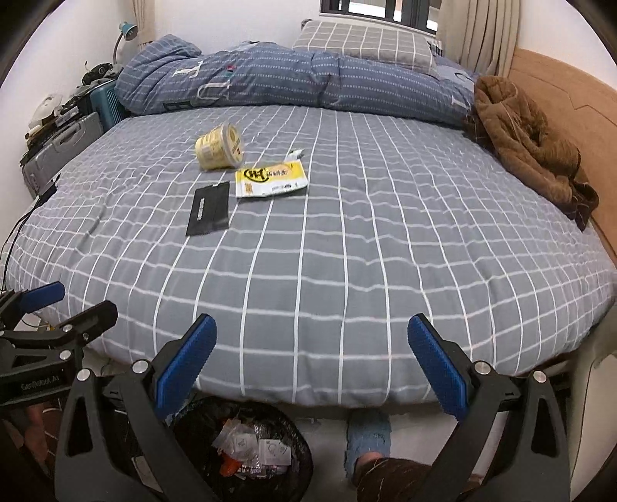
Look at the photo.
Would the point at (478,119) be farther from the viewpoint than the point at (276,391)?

yep

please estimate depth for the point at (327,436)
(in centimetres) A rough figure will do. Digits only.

47

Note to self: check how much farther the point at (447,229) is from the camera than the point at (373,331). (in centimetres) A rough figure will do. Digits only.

11

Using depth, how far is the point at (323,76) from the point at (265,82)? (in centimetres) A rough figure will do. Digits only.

20

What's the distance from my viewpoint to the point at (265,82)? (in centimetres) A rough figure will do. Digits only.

66

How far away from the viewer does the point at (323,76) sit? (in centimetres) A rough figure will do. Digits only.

64

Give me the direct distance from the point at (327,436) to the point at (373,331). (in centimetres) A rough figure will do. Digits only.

47

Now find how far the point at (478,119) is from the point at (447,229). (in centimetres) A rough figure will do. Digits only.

70

